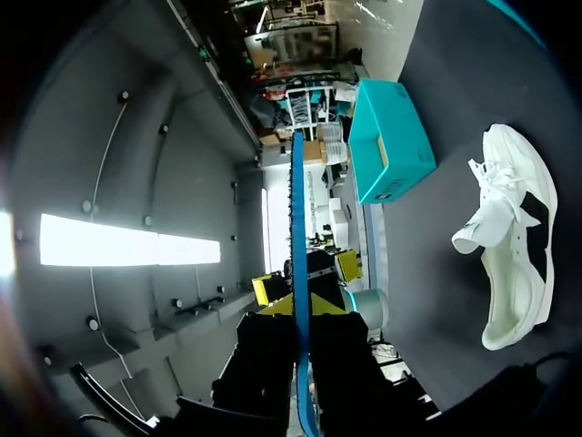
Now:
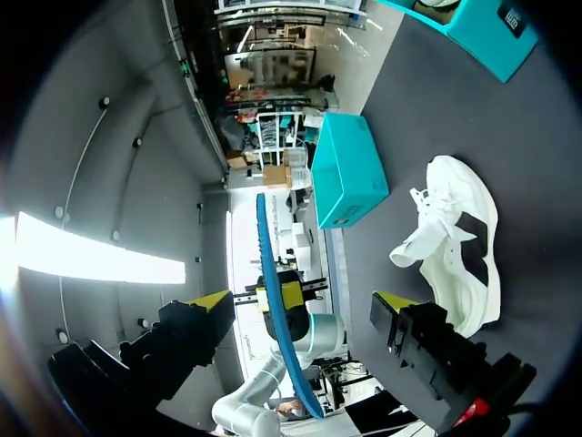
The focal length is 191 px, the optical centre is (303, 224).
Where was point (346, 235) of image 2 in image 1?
[386, 211]
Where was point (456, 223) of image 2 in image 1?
[521, 204]
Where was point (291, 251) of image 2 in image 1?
[328, 227]
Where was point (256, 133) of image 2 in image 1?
[287, 109]
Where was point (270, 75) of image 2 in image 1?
[294, 52]
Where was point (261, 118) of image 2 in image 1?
[290, 95]
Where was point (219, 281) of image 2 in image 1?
[255, 257]
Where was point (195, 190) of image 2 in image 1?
[227, 170]
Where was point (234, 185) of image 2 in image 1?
[268, 162]
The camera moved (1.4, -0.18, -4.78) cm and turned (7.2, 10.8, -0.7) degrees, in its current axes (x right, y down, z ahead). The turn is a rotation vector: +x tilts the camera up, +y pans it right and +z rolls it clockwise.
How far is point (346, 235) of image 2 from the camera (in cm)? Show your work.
Match in image 1: (386, 211)
Lens distortion: too large to triangulate
Estimated depth ≈ 88.4 cm
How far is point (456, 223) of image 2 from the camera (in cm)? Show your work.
Match in image 1: (521, 204)
Lens distortion: too large to triangulate
Estimated depth ≈ 20.5 cm
